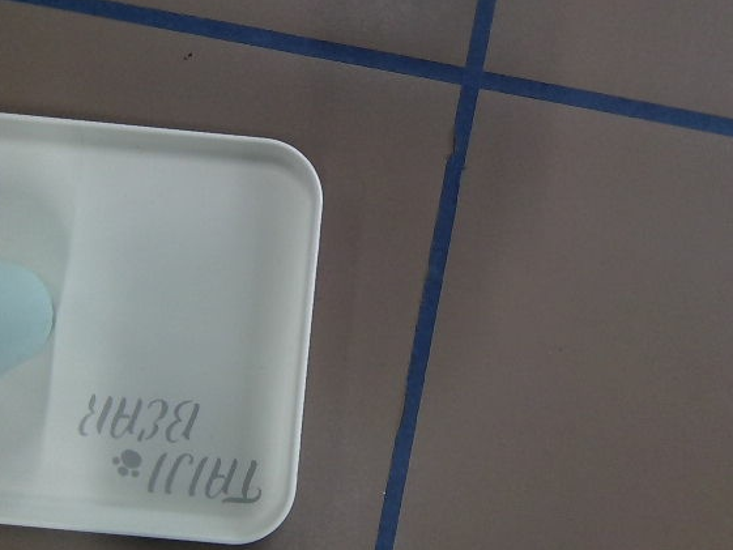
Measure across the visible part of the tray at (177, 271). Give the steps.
True size ≈ 22.7 cm
Opposite edges: (92, 531), (128, 126)
Size in the image = √((128 − 92)² + (531 − 126)²) = 407 px
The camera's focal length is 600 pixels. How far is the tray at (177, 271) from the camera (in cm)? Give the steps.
Depth = focal length × true size / size in the image = 600 × 22.7 / 407 = 33.5 cm
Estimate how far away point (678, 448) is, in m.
0.351
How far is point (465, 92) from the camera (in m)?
0.343
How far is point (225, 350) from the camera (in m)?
0.341
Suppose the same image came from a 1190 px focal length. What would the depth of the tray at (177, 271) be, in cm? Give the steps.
Depth = focal length × true size / size in the image = 1190 × 22.7 / 407 = 66.4 cm
